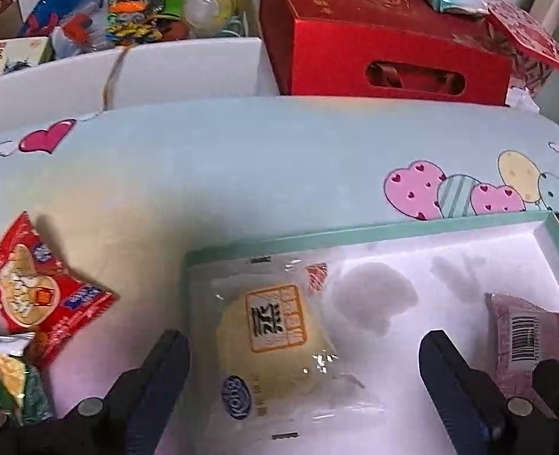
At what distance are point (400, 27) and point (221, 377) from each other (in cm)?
41.4

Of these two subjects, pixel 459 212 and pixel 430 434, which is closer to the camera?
pixel 430 434

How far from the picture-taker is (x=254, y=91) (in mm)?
348

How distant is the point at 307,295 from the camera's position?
0.16 metres

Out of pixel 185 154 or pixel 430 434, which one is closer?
pixel 430 434

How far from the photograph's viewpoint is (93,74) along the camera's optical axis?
0.947ft

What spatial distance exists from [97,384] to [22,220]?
109 millimetres

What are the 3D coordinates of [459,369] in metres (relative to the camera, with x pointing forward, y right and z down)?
(0.081, 0.048, 0.038)

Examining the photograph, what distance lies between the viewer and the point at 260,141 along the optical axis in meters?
0.28

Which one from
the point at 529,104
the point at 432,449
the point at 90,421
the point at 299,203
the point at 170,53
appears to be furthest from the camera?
the point at 529,104

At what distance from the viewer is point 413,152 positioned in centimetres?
29.5

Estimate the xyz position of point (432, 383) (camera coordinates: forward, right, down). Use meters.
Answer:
(0.092, 0.045, 0.046)

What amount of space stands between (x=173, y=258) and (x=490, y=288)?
0.22 meters

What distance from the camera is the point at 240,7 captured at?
1.448ft

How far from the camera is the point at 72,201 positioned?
23.1 centimetres

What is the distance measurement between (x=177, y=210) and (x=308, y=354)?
0.14 meters

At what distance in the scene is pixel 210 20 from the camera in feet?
1.14

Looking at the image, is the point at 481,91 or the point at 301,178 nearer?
the point at 301,178

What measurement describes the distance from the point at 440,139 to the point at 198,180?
226 millimetres

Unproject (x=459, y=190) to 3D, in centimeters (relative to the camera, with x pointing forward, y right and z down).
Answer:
(27.6, 15.3, -3.3)

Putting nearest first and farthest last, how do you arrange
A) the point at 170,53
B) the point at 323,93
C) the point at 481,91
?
1. the point at 170,53
2. the point at 323,93
3. the point at 481,91

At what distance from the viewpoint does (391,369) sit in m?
0.19

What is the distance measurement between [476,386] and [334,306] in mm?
136
